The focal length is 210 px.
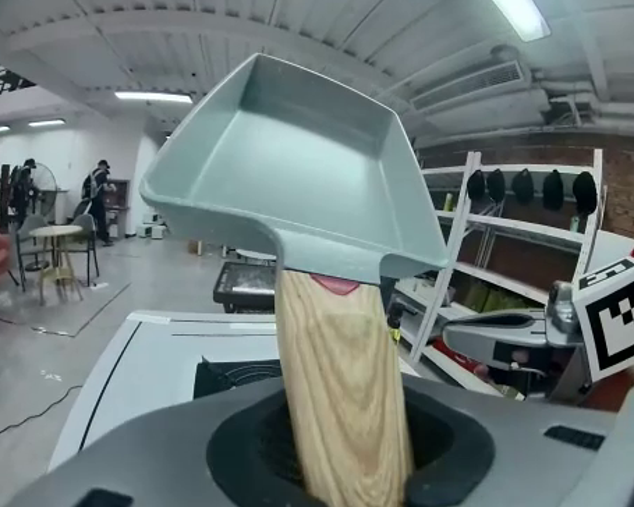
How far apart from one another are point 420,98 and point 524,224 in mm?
1804

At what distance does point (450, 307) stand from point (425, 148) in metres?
2.384

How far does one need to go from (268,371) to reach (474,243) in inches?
92.41

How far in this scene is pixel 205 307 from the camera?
218.1 centimetres

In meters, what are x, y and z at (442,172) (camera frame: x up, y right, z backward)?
(0.825, 1.202, -1.789)

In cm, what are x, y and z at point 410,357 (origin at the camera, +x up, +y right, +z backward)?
(-104.0, 91.9, -182.2)

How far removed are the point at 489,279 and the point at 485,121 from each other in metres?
1.737

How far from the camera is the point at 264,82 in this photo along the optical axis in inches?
6.70

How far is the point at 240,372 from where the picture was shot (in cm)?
33.7

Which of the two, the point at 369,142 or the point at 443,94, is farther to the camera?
the point at 443,94

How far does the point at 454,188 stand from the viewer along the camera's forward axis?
7.108ft

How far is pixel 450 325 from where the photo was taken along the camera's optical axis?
18.7 centimetres

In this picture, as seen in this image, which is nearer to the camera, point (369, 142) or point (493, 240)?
point (369, 142)

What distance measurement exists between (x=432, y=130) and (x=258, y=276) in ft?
9.761

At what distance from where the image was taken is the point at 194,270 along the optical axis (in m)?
3.100

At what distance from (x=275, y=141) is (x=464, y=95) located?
2.342m

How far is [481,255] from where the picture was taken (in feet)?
5.874

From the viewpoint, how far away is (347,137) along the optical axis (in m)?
0.196

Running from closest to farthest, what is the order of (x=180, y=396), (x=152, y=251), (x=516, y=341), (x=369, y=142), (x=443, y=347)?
(x=516, y=341), (x=369, y=142), (x=180, y=396), (x=443, y=347), (x=152, y=251)

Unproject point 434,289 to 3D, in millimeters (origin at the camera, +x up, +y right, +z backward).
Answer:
(-321, 1078, -1742)

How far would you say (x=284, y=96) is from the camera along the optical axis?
17.7cm

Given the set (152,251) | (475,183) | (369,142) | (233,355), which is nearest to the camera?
(369,142)

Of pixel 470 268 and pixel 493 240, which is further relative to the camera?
pixel 493 240
